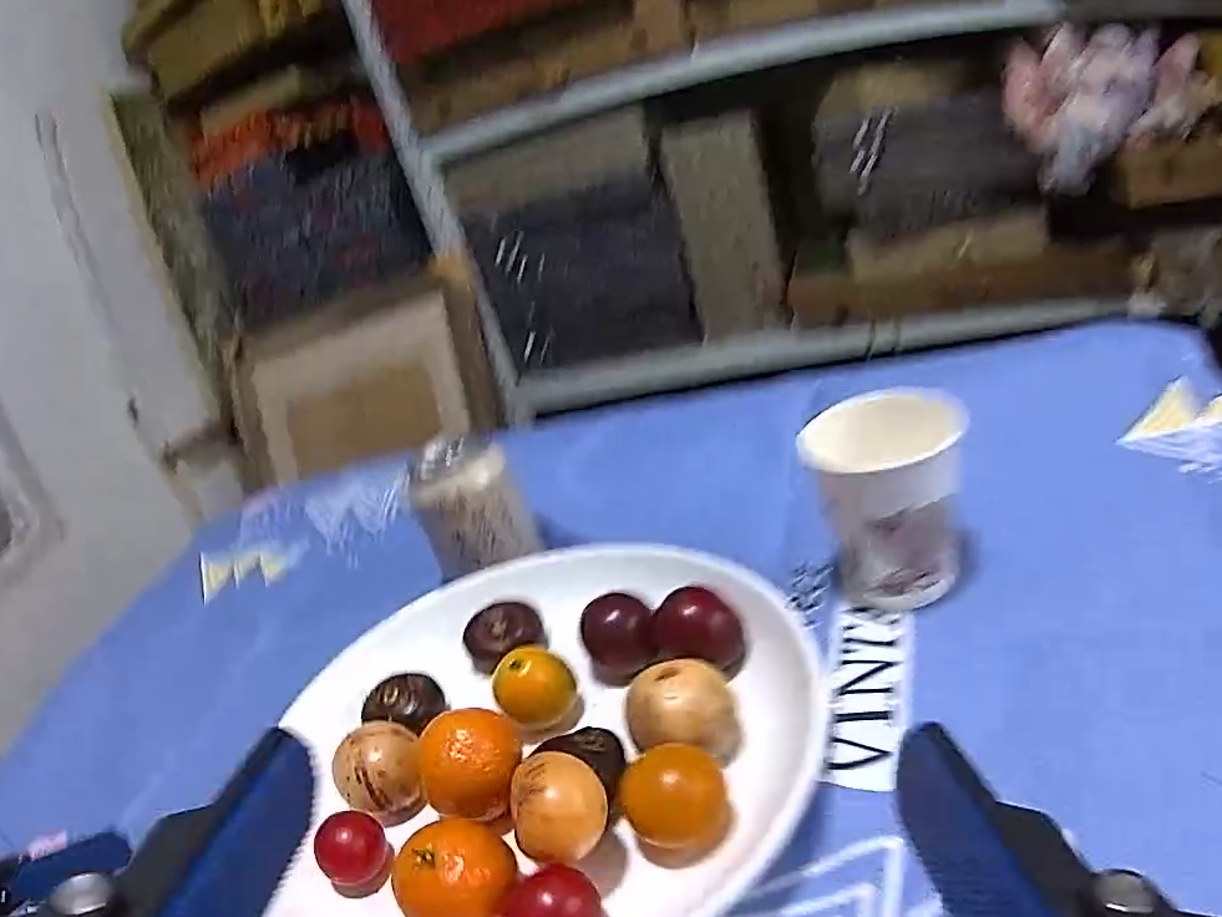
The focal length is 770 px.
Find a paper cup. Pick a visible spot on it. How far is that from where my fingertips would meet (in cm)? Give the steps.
Where the fingertips would meet: pixel (614, 734), depth ≈ 12.9 cm
Paper cup: pixel (912, 552), depth ≈ 32.1 cm
Ahead = object depth − fingertip depth = 32.1 − 12.9 = 19.2 cm
Right of the fingertips ≈ 13.3 cm
Down from the fingertips ≈ -2.3 cm
Distance = √(ahead² + right² + down²) = √(19.2² + 13.3² + (-2.3)²) = 23.5 cm
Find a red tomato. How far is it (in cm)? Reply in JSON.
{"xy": [351, 850], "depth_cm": 27.1}
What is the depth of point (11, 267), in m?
1.11
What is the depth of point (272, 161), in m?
1.44
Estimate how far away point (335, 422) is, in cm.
150.1
